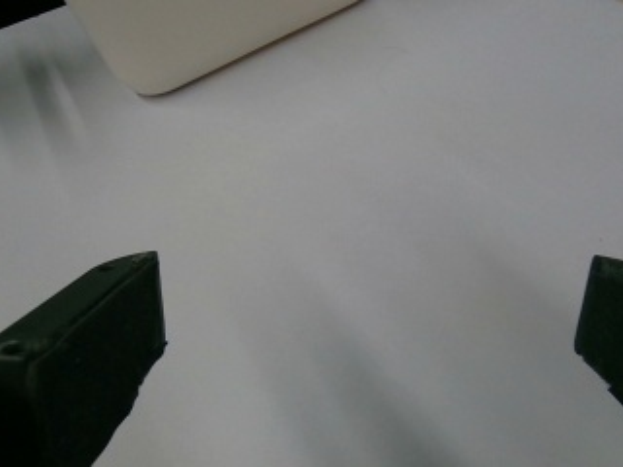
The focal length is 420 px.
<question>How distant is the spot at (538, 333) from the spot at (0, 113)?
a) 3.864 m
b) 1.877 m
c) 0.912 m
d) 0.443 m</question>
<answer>d</answer>
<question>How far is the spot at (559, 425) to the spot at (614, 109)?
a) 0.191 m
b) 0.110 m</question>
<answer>a</answer>
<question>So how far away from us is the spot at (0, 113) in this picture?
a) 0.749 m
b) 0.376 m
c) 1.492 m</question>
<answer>b</answer>
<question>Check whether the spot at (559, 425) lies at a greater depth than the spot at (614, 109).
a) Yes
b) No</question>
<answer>b</answer>
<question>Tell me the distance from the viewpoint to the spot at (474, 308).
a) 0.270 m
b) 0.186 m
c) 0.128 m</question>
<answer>b</answer>
